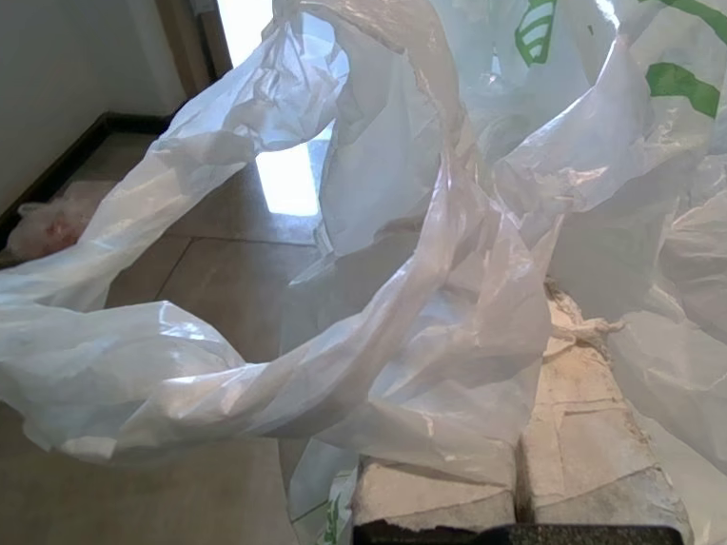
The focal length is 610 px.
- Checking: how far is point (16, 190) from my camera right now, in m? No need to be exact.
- 1.31m
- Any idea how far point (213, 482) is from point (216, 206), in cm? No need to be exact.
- 62cm
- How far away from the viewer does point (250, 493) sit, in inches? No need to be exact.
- 33in
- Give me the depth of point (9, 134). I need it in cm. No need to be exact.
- 128cm
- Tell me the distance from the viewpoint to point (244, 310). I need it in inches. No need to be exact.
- 43in
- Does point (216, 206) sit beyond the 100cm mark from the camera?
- yes
